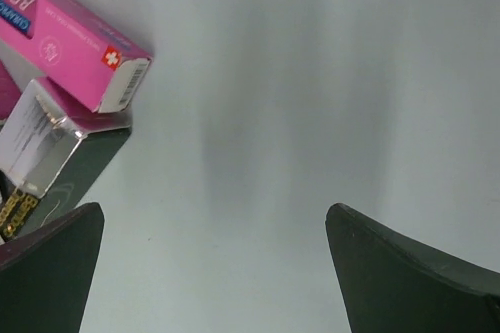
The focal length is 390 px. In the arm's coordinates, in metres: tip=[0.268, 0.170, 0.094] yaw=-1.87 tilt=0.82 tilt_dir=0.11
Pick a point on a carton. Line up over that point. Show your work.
Carton: at (77, 49)
Spot straight below the gripper: (267, 178)
Gap right in the image ≈ -0.095 m
Gap up in the image ≈ 0.071 m
Image right, in the arm's axes = (cos(yaw), sin(yaw)) = (cos(-1.87), sin(-1.87)) = (-0.295, -0.956)
Image up, in the arm's axes = (-sin(yaw), cos(yaw)) = (0.956, -0.295)
Move = gap right × image right + gap up × image up = -0.095 × (-0.295, -0.956) + 0.071 × (0.956, -0.295) = (0.096, 0.070) m
New position = tip + move = (0.268, 0.170) + (0.096, 0.070) = (0.364, 0.240) m
Distance to move = √(0.096² + 0.070²) = 0.119 m
Lined up already (within 0.02 m)? 0.119 ≥ 0.02, so no
